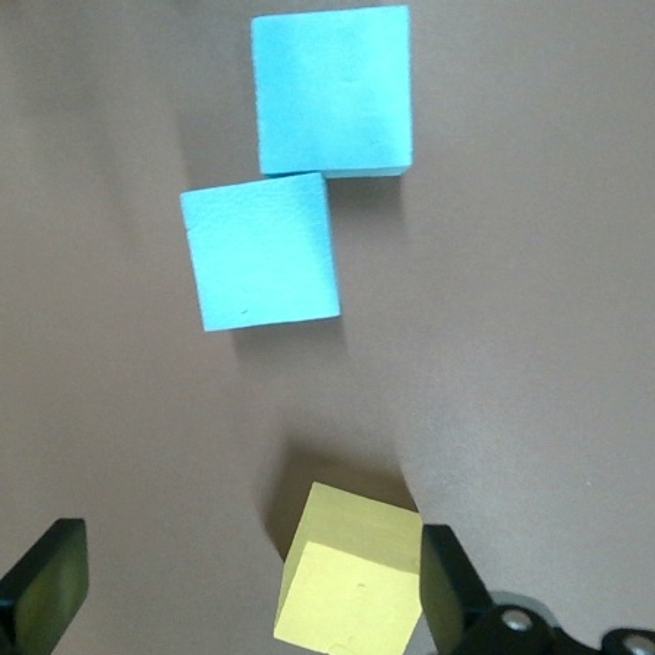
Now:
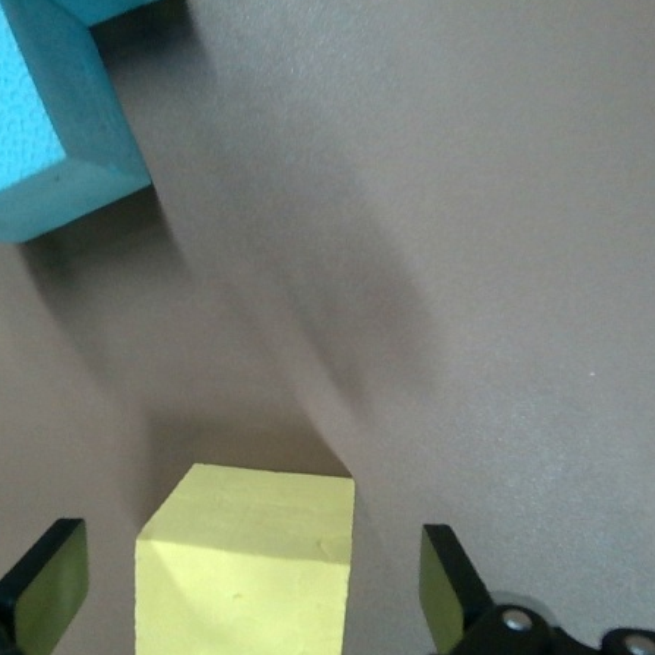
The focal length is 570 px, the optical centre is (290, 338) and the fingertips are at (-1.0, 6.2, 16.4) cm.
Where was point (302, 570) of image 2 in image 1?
[406, 579]
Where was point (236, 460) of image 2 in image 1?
[343, 485]
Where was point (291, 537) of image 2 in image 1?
[396, 555]
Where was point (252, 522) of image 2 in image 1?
[369, 538]
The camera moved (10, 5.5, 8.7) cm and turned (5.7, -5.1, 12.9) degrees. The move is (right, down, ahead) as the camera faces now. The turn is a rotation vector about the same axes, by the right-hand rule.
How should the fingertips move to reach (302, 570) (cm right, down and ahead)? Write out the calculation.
Same point in image 1: (406, 579)
Lens distortion: small
Without the rotation = (406, 579) rotated by (-5.7, 5.1, -12.9) degrees = (528, 615)
Shift in x = 528 - 302 = 226 px
Pixels from centre = 528 - 290 = 238 px
Depth = (focal length * move right - pixels from centre * move ahead) / shift = (570 * 10 - 238 * 8.7) / 226 = (5700 - 2070.6) / 226 = 3629.4 / 226 = 16.1 cm
Right of the camera = (x - centre x) * depth / focal length = (302 - 290) * 16.1 / 570 = 0.3 cm
Down from the camera = (y - centre y) * depth / focal length = (570 - 338) * 16.1 / 570 = 6.6 cm
Offset = (right, down, depth) - fingertips = (0.3, 6.6, 16.1) - (-1.0, 6.2, 16.4) = (1.3, 0.4, -0.3) cm
Between the fingers? yes
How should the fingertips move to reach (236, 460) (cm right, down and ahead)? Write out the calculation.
Same point in image 1: (343, 485)
Lens distortion: small
Without the rotation = (343, 485) rotated by (-5.7, 5.1, -12.9) degrees = (436, 527)
Shift in x = 436 - 236 = 200 px
Pixels from centre = 436 - 290 = 146 px
Depth = (focal length * move right - pixels from centre * move ahead) / shift = (570 * 10 - 146 * 8.7) / 200 = (5700 - 1270.2) / 200 = 4429.8 / 200 = 22.1 cm
Right of the camera = (x - centre x) * depth / focal length = (236 - 290) * 22.1 / 570 = -2.1 cm
Down from the camera = (y - centre y) * depth / focal length = (460 - 338) * 22.1 / 570 = 4.7 cm
Offset = (right, down, depth) - fingertips = (-2.1, 4.7, 22.1) - (-1.0, 6.2, 16.4) = (-1.1, -1.5, 5.7) cm
Between the fingers? no
